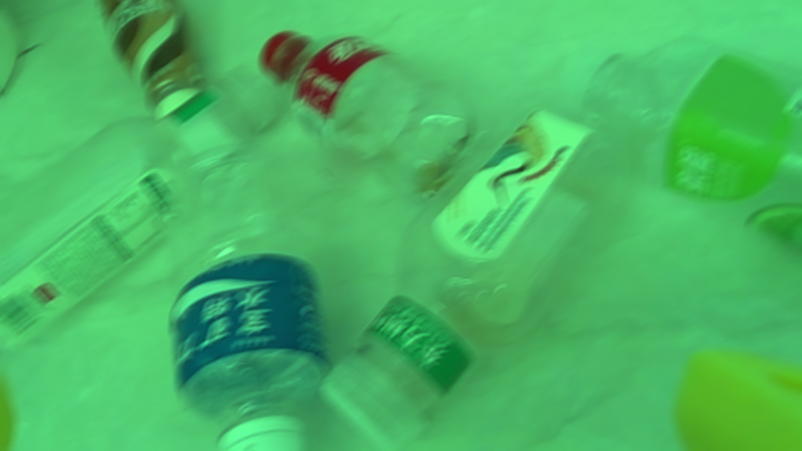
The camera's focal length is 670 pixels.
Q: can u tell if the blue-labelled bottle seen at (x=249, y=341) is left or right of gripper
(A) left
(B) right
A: A
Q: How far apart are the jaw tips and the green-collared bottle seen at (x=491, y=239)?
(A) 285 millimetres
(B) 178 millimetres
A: B
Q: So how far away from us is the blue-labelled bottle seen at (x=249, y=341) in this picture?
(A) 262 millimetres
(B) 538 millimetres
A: A
